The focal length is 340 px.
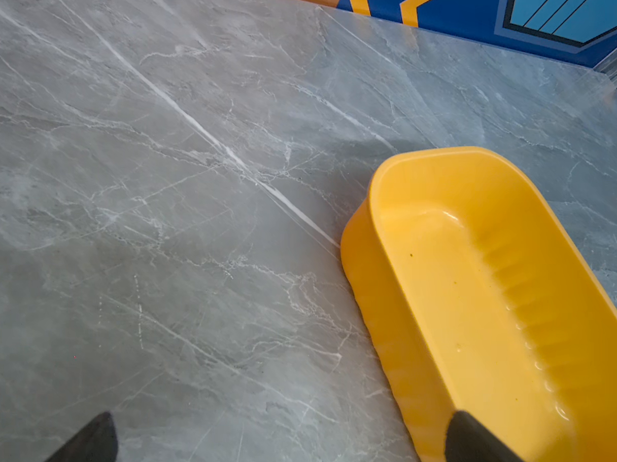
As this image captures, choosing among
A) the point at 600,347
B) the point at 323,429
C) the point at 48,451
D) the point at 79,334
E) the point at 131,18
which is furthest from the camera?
the point at 131,18

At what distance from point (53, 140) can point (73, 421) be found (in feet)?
0.52

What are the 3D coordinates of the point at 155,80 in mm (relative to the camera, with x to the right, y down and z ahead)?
(-120, -110, 262)

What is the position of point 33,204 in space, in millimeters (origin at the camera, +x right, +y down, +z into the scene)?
(-161, -14, 189)

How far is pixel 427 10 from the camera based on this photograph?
1.617 feet

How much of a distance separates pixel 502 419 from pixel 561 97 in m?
0.49

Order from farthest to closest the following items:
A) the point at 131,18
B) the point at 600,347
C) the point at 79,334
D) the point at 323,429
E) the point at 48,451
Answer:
the point at 131,18 > the point at 600,347 > the point at 323,429 > the point at 79,334 > the point at 48,451

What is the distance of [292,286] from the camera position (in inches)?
9.10

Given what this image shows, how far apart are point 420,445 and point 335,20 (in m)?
0.40

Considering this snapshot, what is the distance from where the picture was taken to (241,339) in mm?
203

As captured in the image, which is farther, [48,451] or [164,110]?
[164,110]

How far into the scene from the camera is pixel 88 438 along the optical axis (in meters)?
0.08

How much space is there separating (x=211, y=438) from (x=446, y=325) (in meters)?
0.18

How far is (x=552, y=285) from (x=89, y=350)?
1.037 feet

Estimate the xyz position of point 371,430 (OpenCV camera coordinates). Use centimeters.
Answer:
(3.8, 11.5, 21.0)

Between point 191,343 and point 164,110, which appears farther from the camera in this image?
point 164,110

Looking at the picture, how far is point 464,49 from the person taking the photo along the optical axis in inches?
19.22

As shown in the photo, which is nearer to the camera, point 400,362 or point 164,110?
point 400,362

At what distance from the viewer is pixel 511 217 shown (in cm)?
28.8

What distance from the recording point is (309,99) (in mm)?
321

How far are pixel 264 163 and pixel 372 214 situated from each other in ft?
0.35

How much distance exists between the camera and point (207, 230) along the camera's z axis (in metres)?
0.23

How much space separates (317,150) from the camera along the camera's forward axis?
0.30 metres
